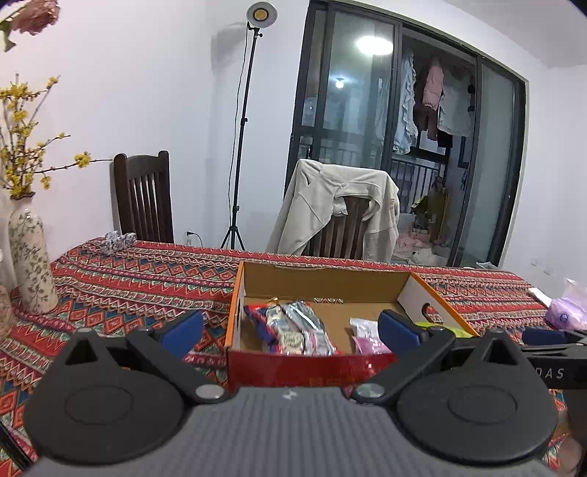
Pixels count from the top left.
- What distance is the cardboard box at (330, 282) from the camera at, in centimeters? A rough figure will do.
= 49
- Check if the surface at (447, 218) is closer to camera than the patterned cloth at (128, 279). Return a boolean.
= False
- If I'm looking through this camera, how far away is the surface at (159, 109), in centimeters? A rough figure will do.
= 94
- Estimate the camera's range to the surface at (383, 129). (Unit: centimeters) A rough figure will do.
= 196
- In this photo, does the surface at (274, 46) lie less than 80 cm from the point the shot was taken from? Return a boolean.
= False
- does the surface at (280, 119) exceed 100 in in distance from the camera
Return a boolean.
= False
